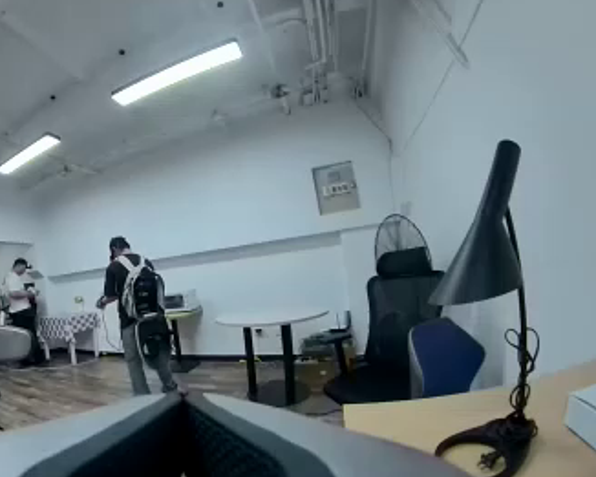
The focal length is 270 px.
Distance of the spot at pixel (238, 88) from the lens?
306.2 cm

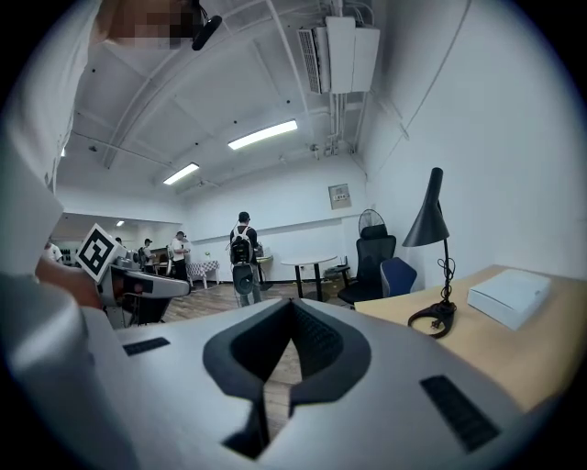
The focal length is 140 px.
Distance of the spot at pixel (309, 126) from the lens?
207.4 cm

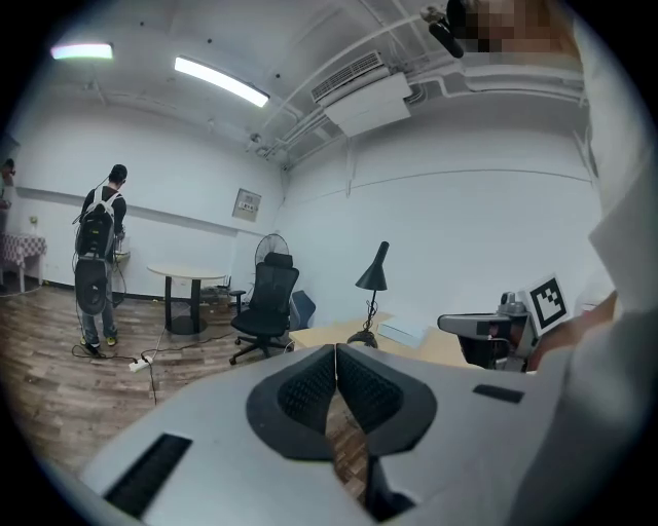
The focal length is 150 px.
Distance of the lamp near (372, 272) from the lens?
67.2 cm

